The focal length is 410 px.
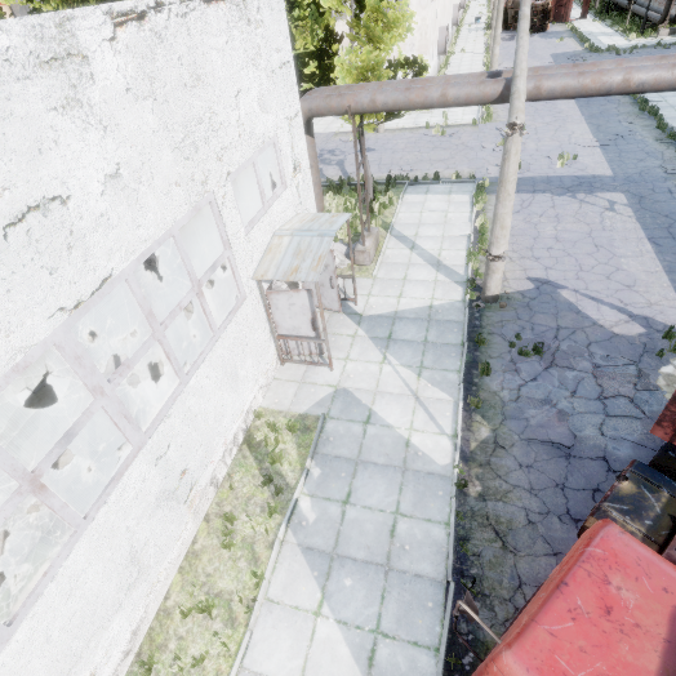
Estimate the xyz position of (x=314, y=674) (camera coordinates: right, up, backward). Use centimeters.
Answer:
(-38, -517, -626)

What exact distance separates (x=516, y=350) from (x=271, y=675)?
28.7 feet

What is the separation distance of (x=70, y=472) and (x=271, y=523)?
5.22 meters

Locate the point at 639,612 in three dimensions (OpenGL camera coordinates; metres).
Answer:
(2.42, -2.21, -3.37)

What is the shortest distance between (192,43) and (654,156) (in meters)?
20.5

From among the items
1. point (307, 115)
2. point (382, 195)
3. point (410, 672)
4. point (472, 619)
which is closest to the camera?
point (472, 619)

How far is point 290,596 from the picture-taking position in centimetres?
709

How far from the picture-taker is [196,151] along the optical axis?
7156mm

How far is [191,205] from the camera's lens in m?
7.14

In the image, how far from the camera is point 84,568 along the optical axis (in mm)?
5542

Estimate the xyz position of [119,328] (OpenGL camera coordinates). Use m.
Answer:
(-7.31, 0.31, -13.54)

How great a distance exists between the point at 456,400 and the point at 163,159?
7817mm

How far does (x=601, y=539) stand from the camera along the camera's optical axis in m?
3.82

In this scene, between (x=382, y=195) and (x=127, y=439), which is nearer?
(x=127, y=439)

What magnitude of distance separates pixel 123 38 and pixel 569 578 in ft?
26.2

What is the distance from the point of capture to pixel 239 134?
27.7 feet

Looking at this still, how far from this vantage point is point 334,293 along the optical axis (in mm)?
12435

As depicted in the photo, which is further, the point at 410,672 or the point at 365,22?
the point at 365,22

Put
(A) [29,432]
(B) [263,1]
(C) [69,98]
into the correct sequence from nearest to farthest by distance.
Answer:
(C) [69,98], (B) [263,1], (A) [29,432]

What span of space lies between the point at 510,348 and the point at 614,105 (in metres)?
22.8

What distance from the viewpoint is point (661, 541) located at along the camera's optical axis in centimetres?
581

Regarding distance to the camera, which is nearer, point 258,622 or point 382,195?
point 258,622

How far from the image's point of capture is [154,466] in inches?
266
